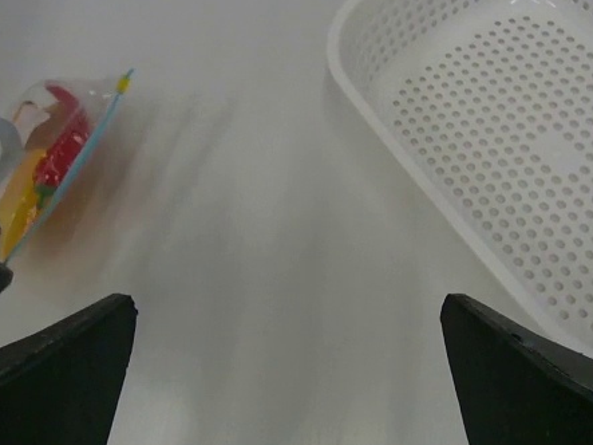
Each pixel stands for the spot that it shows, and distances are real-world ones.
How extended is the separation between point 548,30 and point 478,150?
0.435ft

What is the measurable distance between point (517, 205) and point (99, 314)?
352mm

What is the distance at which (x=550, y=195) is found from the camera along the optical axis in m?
0.396

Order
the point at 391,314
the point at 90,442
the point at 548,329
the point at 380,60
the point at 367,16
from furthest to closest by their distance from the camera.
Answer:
the point at 380,60, the point at 367,16, the point at 391,314, the point at 548,329, the point at 90,442

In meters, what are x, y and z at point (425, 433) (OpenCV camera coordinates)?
(0.088, 0.145, 0.355)

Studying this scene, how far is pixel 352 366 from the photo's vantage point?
0.385m

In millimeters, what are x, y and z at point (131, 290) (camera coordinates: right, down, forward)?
(-145, 59, 461)

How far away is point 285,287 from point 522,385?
33.1 cm

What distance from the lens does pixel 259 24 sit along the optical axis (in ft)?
1.809

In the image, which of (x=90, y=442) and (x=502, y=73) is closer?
(x=90, y=442)

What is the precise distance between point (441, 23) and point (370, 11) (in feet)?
0.279

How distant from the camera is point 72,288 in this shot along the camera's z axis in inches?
18.80

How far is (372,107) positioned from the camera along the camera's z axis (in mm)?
462

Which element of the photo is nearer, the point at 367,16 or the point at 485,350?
the point at 485,350

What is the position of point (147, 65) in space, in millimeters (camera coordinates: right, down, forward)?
(-161, -170, 570)

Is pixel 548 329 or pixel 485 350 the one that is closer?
pixel 485 350

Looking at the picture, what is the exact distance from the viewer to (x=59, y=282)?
484mm

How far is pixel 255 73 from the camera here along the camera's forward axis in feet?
1.722

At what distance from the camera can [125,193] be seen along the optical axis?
0.506m

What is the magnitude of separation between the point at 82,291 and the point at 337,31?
316mm

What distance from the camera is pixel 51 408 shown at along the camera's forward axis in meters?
0.099

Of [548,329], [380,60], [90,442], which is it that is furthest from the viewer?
[380,60]

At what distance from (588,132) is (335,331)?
0.826 feet
